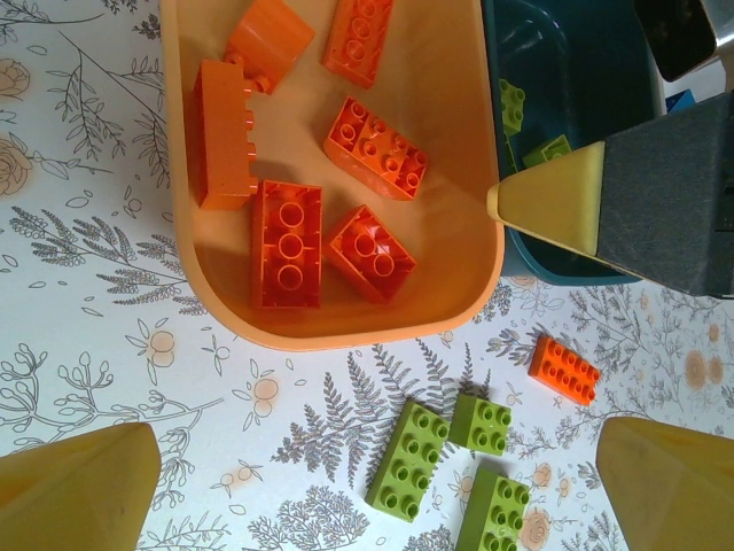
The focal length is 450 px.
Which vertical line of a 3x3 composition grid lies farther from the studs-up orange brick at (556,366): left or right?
left
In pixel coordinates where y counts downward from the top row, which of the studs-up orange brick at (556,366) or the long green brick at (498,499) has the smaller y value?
the studs-up orange brick
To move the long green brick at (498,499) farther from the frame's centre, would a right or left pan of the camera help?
left
